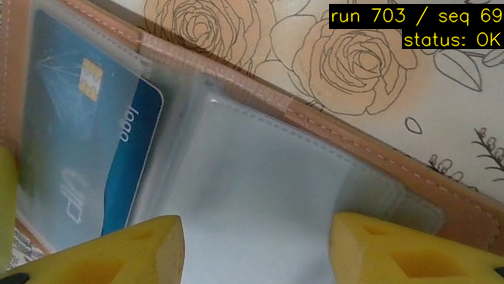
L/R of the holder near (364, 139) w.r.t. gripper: right
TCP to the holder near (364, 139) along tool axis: 0.6 cm
